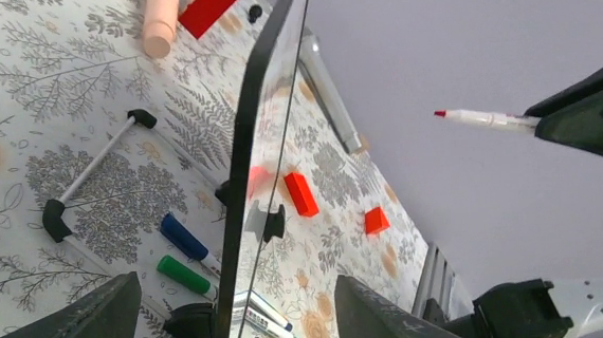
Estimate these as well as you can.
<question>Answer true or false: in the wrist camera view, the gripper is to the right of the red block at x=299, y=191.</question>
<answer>false</answer>
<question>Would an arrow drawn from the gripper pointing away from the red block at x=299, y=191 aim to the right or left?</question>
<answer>left</answer>
